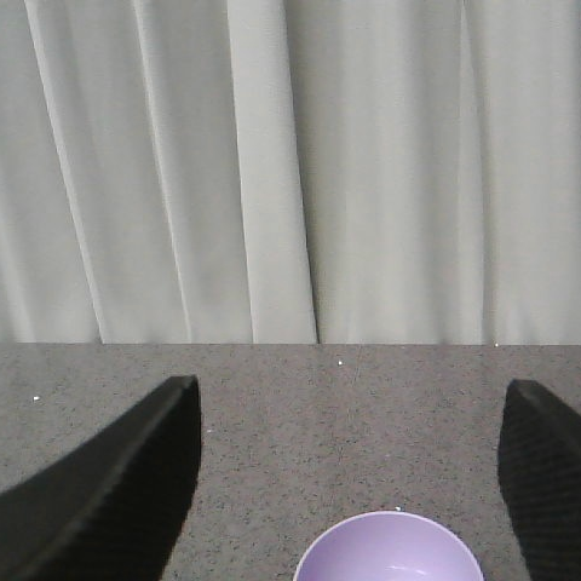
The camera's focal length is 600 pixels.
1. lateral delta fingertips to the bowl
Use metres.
right 0.025
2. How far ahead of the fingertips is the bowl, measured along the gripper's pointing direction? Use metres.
0.270
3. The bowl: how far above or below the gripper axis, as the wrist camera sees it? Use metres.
down 0.310
